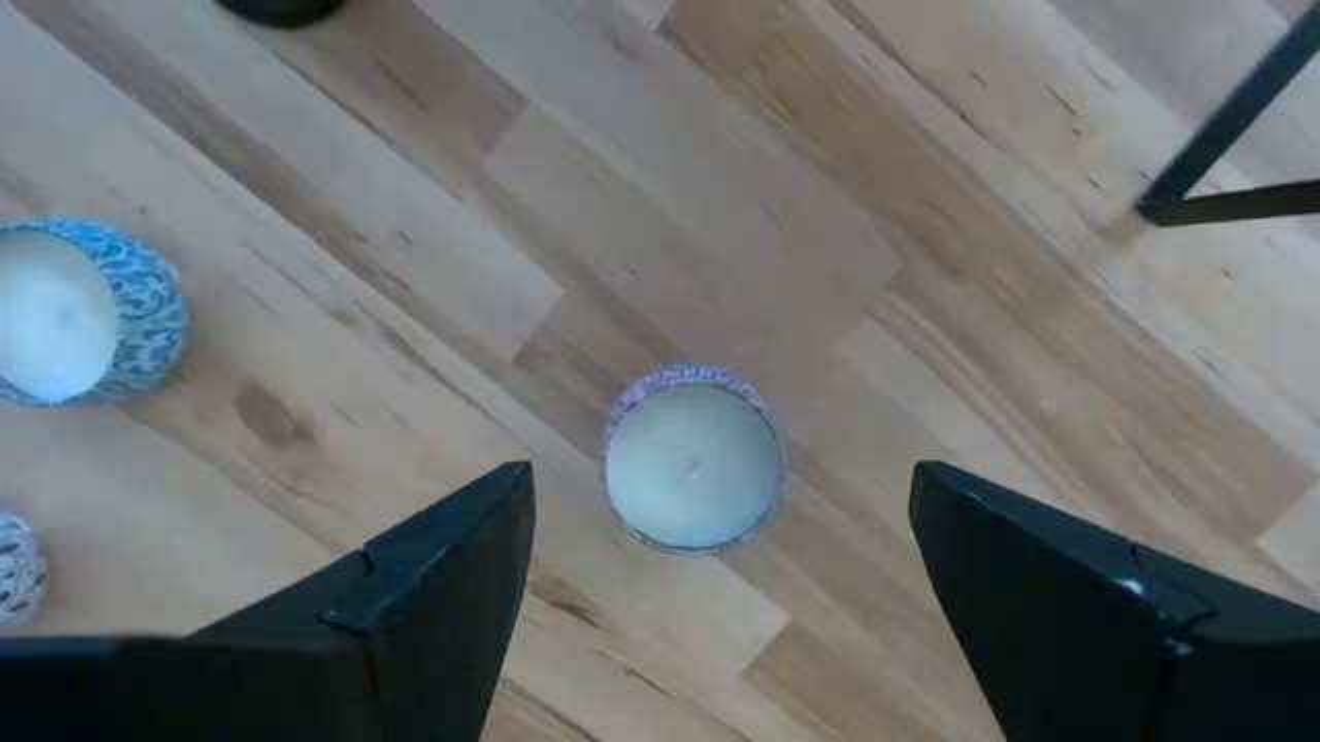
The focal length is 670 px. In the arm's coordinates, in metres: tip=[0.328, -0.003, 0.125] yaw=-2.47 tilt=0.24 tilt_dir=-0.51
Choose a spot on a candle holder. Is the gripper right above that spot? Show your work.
Candle holder: at (93, 316)
Spot straight below the gripper: (737, 384)
Error right in the picture ≈ -0.212 m
Error up in the picture ≈ 0.023 m
Picture right, in the arm's axes = (cos(yaw), sin(yaw)) = (cos(-2.47), sin(-2.47)) = (-0.783, -0.622)
Picture up, in the arm's axes = (-sin(yaw), cos(yaw)) = (0.622, -0.783)
Move = error right * picture right + error up * picture up = -0.212 * (-0.783, -0.622) + 0.023 * (0.622, -0.783) = (0.180, 0.114) m
New position = tip + move = (0.328, -0.003) + (0.180, 0.114) = (0.508, 0.111) m
Length of the move = sqrt(0.180^2 + 0.114^2) = 0.213 m
Lined up (within 0.02 m)? 0.213 >= 0.02, so no
